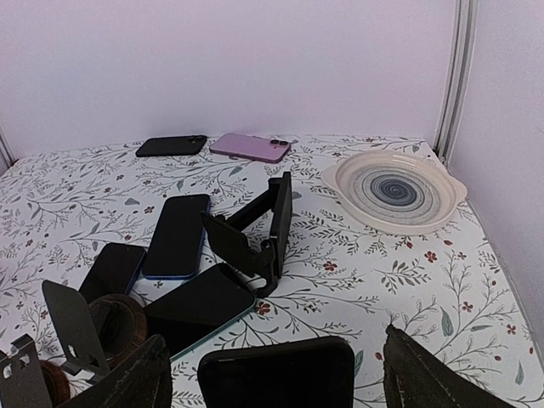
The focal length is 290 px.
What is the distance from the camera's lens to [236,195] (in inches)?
16.76

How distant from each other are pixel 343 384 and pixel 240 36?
522mm

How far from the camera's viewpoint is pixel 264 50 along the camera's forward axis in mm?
473

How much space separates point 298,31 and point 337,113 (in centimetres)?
17.5

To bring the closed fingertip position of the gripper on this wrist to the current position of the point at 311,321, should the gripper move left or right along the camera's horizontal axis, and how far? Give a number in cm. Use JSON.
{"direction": "right", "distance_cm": 3.6}

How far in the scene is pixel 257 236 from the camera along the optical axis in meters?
0.360

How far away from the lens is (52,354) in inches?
8.89

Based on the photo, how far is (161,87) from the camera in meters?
0.528

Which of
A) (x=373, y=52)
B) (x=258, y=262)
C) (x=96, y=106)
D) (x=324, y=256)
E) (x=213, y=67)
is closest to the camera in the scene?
(x=258, y=262)

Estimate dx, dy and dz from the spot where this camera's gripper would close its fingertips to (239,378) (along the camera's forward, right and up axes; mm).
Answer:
(15, -16, -24)

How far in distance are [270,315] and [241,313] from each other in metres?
0.029

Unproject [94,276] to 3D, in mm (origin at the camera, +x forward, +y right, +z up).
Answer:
(304, -221, -93)

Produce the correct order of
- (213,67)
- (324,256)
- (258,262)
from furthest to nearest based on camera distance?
(213,67) → (324,256) → (258,262)

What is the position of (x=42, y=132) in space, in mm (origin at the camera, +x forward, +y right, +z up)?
(601, -630, 191)

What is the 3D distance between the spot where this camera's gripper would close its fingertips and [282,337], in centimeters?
17.7

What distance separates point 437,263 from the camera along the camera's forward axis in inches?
11.94

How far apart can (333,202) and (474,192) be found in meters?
0.268

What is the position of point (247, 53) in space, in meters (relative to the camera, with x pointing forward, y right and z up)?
(0.478, -0.047, 0.271)

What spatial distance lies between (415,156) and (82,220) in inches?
22.13

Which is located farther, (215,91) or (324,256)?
(215,91)

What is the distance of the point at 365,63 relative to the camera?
46.7 cm

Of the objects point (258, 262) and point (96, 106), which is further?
point (96, 106)

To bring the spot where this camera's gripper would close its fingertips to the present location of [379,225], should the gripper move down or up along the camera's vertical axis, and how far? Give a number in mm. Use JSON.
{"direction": "up", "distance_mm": 24}

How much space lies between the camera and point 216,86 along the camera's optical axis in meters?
0.523

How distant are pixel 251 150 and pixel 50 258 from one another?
1.261 feet

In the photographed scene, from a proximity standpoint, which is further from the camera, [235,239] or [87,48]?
[87,48]

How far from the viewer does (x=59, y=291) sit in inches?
7.57
